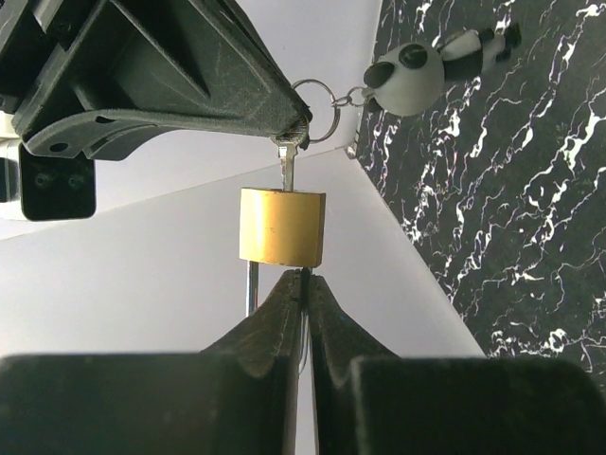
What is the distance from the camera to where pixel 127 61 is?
0.533 ft

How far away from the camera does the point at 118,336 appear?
28.56 inches

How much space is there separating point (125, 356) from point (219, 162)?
87.7 centimetres

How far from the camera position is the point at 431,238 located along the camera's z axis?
2.416 ft

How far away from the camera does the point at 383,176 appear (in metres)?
0.839

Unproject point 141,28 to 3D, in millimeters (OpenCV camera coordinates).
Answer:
(-58, -71, 147)

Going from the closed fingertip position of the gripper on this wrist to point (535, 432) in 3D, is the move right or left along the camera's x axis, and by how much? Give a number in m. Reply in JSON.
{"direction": "right", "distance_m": 0.017}

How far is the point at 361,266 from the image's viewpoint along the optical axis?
812 millimetres

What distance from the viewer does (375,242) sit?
0.845 m

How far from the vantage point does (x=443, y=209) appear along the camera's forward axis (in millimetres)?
674

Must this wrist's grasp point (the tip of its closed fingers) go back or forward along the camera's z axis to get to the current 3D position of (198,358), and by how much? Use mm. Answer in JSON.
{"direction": "back", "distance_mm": 116}

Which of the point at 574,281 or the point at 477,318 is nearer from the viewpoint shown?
the point at 574,281

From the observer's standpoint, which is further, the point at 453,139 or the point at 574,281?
the point at 453,139

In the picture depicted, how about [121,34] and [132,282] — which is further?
[132,282]

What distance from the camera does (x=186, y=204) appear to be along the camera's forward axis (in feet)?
2.917

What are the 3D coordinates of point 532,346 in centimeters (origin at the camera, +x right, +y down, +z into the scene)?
(32.3, 16.7, 56.4)

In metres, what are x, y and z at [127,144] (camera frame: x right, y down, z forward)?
(-0.086, -0.040, 0.202)

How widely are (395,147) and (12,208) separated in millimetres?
650

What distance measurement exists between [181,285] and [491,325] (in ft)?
1.810

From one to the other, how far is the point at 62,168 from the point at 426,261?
2.211ft

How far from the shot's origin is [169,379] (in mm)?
33

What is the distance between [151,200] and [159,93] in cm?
78.3

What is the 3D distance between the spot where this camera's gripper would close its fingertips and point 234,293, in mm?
648

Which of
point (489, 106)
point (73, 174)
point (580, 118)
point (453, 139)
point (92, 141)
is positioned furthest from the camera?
point (453, 139)

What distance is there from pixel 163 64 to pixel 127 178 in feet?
2.411

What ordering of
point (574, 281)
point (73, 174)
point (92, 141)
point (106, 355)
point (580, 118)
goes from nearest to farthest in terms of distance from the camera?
point (106, 355) → point (92, 141) → point (73, 174) → point (580, 118) → point (574, 281)

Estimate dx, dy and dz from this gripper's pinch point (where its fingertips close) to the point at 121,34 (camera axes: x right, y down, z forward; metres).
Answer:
(-0.070, -0.093, 0.008)
